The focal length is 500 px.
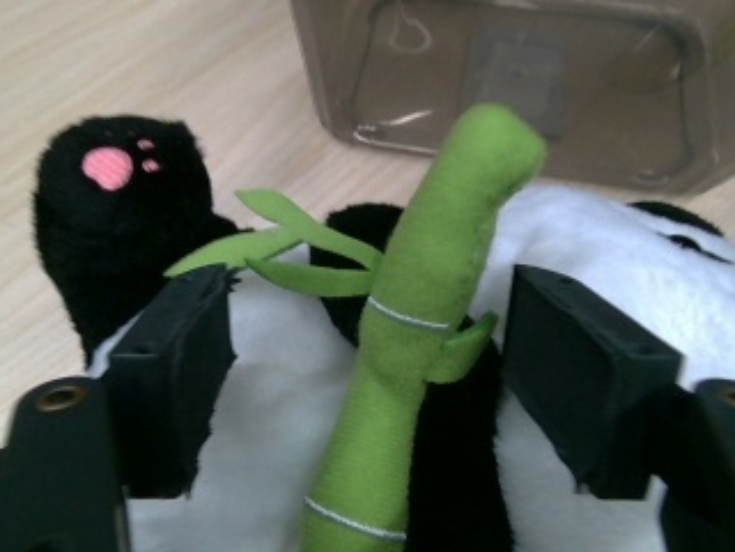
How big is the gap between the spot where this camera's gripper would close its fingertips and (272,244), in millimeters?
27

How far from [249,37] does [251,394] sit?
0.260m

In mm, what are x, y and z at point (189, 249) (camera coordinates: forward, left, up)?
(124, 46, 7)

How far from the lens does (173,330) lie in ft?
0.228

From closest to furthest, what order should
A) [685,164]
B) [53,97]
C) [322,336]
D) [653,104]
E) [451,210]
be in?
[451,210] → [322,336] → [653,104] → [685,164] → [53,97]

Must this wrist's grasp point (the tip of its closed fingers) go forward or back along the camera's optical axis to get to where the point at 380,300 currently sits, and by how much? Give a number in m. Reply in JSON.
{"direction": "back", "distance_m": 0.024}

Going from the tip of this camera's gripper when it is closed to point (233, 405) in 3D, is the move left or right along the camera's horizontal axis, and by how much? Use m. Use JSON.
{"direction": "left", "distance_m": 0.025}

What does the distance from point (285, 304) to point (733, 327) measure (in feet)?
0.293

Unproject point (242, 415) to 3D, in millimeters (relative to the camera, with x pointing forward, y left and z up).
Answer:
(87, 22, -25)

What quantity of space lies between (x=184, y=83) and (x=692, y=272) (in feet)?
0.855

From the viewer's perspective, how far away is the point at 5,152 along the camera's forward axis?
10.02 inches

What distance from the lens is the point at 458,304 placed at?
88 millimetres

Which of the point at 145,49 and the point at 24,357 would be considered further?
the point at 145,49

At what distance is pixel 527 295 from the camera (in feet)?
0.282

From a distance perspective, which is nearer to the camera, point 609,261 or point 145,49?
point 609,261

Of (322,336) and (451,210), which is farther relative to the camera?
(322,336)

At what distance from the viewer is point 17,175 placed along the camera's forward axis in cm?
24.8

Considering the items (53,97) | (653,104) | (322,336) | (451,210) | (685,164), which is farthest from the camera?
(53,97)

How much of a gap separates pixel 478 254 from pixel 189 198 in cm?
7.7

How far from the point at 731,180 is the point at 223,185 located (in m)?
0.245

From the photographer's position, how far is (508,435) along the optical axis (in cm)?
10.7

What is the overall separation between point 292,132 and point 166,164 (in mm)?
146

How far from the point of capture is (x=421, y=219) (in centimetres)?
8.5

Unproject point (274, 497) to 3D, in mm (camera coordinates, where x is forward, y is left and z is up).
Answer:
(94, 18, -42)

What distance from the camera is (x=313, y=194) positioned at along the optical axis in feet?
0.800

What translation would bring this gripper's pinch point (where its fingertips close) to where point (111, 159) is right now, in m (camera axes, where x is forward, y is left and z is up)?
(0.002, 0.062, 0.036)

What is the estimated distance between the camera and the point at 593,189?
0.248 metres
